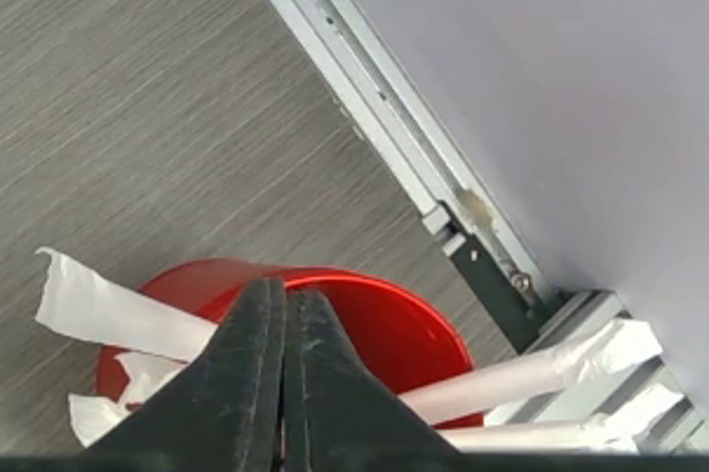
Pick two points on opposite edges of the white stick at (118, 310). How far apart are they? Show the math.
True size ≈ 1.6 cm
Opposite edges: (103, 343), (128, 289)
Apparent size = √((128 − 103)² + (343 − 289)²) = 60 px
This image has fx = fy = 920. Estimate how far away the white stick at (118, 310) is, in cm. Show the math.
Depth = focal length × true size / apparent size = 920 × 1.6 / 60 = 24.5 cm
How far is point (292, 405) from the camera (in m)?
0.09
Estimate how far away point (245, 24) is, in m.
0.42
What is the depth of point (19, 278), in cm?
38.8
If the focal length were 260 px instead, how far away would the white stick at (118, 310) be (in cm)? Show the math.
Depth = focal length × true size / apparent size = 260 × 1.6 / 60 = 6.9 cm
